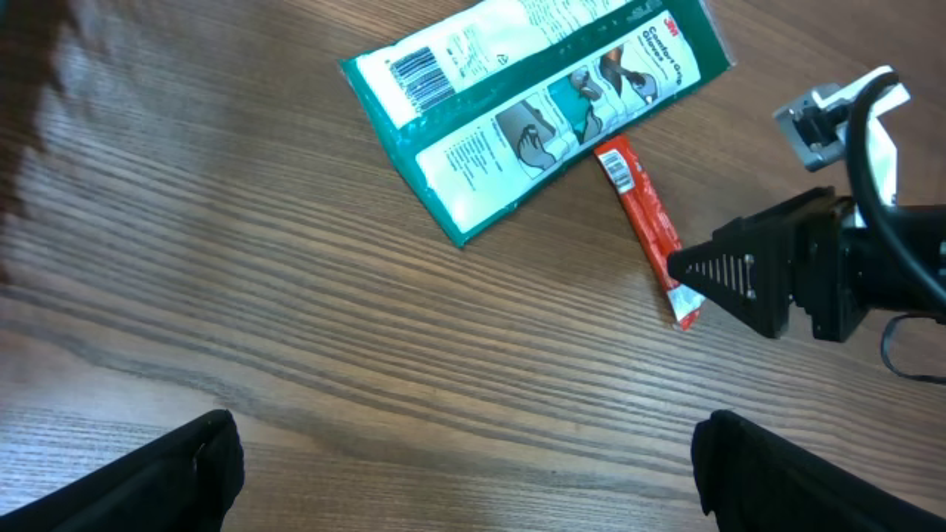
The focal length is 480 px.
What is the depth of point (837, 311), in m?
0.241
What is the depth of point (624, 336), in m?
0.361
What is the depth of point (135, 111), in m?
0.281
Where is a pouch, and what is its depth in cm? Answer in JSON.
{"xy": [532, 95], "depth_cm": 33.3}
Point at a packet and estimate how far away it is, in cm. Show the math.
Position in the image: (643, 228)
Opposite edges: (610, 141), (696, 320)
Span in pixels = √((696 − 610)² + (320 − 141)²) = 199 px
True span ≈ 15.4 cm
Distance from the camera = focal length × true span / span in pixels = 480 × 15.4 / 199 = 37.1 cm
